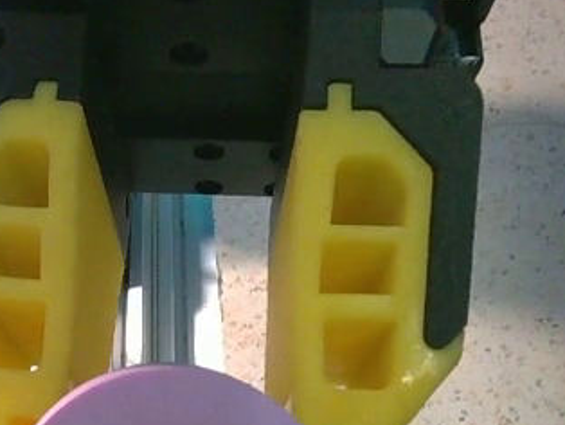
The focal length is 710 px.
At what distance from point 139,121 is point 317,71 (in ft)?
0.15

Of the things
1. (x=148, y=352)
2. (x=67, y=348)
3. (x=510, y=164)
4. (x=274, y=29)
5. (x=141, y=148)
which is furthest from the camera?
(x=510, y=164)

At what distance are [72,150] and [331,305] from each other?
46 millimetres

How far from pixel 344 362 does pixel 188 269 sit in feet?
1.02

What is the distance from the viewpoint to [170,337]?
1.255 feet

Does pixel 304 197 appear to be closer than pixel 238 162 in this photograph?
Yes

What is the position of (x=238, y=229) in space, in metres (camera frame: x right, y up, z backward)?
(-0.027, -0.010, -0.417)

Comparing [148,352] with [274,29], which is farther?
[148,352]

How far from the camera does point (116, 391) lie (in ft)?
0.26

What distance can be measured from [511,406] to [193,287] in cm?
17.7

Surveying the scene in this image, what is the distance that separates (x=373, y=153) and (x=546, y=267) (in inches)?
11.09

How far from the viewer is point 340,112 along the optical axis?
0.361 feet

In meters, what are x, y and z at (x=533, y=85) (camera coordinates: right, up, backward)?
(0.139, 0.070, -0.433)

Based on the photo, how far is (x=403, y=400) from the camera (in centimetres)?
10.2

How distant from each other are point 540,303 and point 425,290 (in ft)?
0.88

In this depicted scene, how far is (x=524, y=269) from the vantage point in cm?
36.6

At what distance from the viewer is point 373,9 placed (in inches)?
4.57

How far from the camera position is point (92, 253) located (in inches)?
4.57

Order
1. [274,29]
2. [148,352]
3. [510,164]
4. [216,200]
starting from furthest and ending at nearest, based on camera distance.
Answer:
[216,200]
[510,164]
[148,352]
[274,29]

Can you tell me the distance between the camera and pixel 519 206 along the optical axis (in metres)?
0.39

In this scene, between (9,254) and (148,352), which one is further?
(148,352)

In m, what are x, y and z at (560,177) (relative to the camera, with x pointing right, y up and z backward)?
(0.142, 0.017, -0.393)

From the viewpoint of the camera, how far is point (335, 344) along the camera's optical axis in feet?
0.34
